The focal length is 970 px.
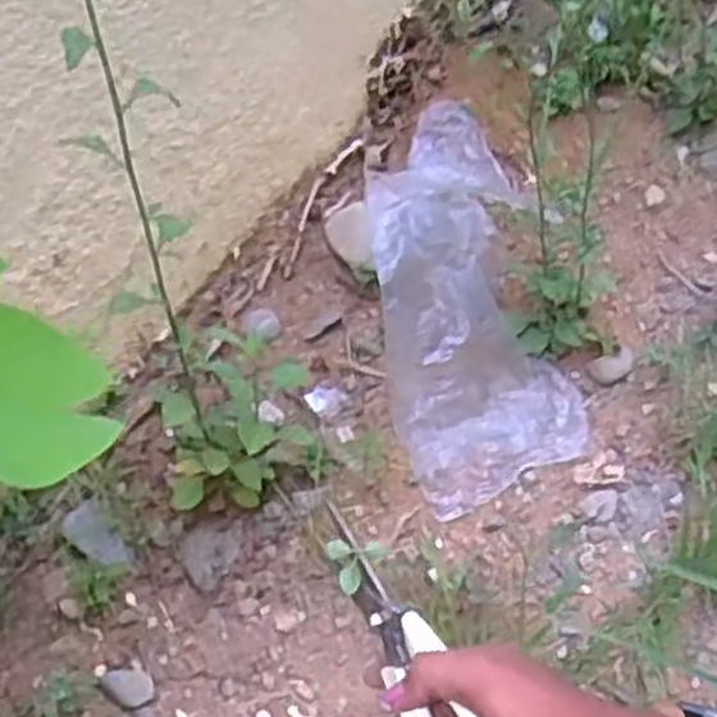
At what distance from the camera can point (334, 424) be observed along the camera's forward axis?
0.661 m

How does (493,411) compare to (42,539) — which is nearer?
(42,539)

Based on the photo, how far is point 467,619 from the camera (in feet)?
1.862

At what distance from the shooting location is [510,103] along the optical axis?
2.627 ft

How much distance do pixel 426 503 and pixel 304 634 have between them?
11.6 cm

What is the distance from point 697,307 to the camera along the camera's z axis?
72.0 centimetres

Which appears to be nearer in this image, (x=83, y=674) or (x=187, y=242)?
(x=83, y=674)

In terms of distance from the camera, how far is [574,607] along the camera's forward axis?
1.917 ft

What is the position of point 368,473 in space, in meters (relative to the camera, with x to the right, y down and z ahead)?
(0.006, 0.076, 0.634)

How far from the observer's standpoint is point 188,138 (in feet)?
2.064

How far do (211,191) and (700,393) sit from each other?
0.357 m

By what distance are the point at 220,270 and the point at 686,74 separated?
16.49 inches

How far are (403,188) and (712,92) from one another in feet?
1.055

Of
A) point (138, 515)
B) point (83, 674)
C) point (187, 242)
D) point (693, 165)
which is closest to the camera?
point (83, 674)

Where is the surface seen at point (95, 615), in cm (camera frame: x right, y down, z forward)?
(-15.7, 15.4, 57.2)

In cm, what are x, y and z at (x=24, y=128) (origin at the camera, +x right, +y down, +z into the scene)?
(-17.1, -11.6, 52.5)

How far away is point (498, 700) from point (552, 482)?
26.2 cm

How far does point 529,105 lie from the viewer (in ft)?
2.605

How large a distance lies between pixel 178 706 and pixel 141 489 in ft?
0.465

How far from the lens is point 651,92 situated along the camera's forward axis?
0.825 meters

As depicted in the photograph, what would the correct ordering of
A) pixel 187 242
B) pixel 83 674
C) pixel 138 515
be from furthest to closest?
pixel 187 242 > pixel 138 515 > pixel 83 674

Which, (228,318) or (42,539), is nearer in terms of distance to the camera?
(42,539)

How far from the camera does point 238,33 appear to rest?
63.9cm
